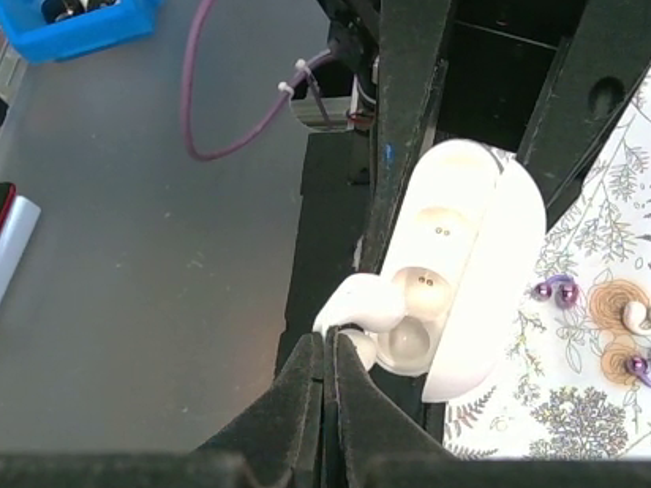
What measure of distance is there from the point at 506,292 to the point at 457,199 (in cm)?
3.1

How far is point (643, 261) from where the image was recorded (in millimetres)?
435

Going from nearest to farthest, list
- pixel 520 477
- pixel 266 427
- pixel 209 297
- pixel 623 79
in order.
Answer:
pixel 520 477 → pixel 266 427 → pixel 623 79 → pixel 209 297

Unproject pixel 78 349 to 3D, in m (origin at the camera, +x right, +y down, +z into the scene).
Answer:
(-0.218, 0.094, 0.545)

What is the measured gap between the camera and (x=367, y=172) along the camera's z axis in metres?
0.530

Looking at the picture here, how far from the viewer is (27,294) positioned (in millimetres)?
591

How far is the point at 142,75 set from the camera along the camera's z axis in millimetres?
673

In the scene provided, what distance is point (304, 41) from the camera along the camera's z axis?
623 millimetres

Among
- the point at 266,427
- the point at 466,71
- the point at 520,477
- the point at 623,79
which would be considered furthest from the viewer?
the point at 466,71

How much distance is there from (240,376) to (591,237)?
0.287 metres

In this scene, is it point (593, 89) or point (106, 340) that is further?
point (106, 340)

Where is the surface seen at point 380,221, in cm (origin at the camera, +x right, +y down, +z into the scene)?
(1.5, -0.6, 17.6)

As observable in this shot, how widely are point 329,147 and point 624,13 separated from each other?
0.422m

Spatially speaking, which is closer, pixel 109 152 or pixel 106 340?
pixel 106 340

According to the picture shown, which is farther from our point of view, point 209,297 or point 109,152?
point 109,152

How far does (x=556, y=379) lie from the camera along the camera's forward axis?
417 mm

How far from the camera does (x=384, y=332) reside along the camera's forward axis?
0.514 ft

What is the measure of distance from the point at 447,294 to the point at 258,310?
357 mm

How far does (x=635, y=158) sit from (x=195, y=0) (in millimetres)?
491

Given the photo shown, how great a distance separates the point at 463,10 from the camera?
181 millimetres

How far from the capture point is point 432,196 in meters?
0.167

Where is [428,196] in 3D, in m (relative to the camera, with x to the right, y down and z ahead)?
(0.028, -0.013, 0.167)

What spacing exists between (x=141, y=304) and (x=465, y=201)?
1.426ft
